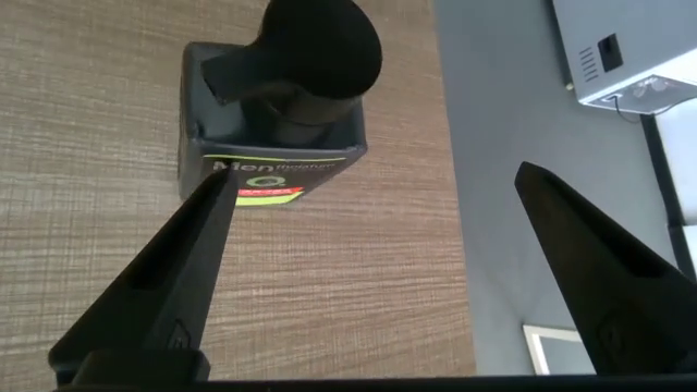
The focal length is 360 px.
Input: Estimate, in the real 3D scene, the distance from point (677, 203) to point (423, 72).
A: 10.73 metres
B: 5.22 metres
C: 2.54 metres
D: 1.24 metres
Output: C
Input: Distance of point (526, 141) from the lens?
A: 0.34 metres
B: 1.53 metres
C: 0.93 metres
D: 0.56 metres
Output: B
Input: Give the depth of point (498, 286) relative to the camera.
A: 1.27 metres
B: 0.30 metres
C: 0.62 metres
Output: A
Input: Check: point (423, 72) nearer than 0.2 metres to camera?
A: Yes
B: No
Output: B
